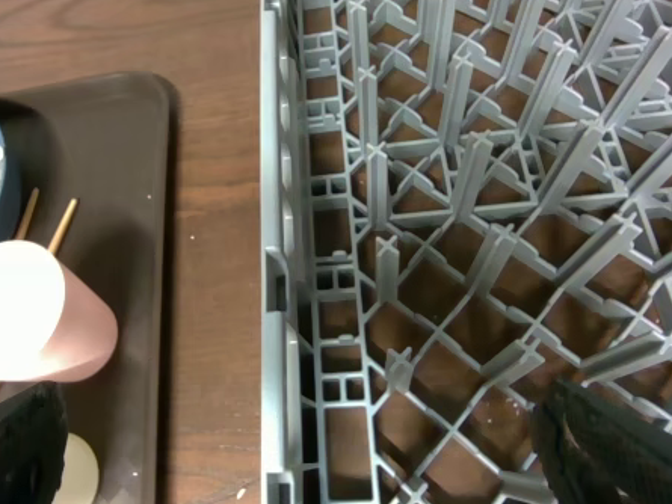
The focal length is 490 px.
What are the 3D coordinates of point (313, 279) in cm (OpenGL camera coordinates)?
(-1.5, -1.7, -30.6)

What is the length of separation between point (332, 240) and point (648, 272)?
0.187m

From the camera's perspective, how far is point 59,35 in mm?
442

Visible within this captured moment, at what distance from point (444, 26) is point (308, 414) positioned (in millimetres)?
250

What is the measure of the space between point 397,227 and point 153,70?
261mm

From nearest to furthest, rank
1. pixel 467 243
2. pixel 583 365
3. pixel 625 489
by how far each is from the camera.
pixel 625 489 → pixel 583 365 → pixel 467 243

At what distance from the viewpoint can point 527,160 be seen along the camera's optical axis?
0.332 metres

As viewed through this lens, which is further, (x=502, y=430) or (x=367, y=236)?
(x=367, y=236)

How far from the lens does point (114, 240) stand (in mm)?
349

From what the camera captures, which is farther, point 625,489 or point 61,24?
point 61,24

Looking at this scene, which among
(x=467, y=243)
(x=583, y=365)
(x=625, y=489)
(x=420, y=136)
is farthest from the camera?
(x=420, y=136)

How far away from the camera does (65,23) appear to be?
0.447 metres

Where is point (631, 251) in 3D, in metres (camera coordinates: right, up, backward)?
(0.172, 0.001, -0.301)

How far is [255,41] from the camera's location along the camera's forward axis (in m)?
0.414

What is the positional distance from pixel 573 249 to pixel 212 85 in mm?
298

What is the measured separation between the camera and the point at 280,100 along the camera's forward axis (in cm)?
27.7

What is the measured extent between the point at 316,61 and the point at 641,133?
0.765ft

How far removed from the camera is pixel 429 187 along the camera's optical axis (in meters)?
0.325

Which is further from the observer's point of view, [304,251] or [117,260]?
[117,260]

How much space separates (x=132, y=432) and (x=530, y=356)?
237 mm

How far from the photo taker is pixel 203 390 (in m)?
0.305

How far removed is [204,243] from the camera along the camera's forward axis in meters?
0.344

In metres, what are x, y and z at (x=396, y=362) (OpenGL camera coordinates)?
(0.030, -0.056, -0.252)
